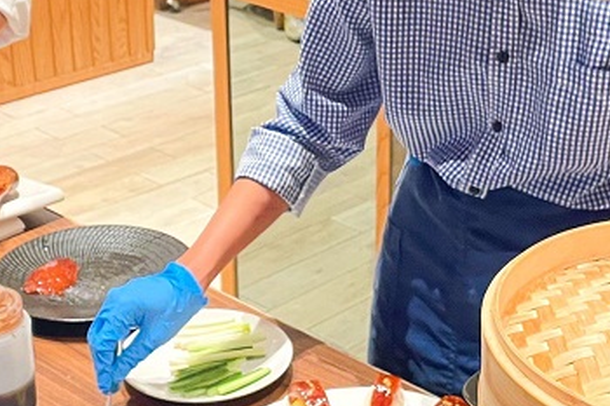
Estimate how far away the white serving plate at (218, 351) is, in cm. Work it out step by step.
Opposite edges: (138, 365), (291, 364)
Physical span ~ 16.2 cm
Span in pixels = sqrt((291 - 138)**2 + (365 - 364)**2) = 153 px
Focal length ~ 1200 px
Depth = focal length * physical span / span in pixels = 1200 * 16.2 / 153 = 127.1 cm
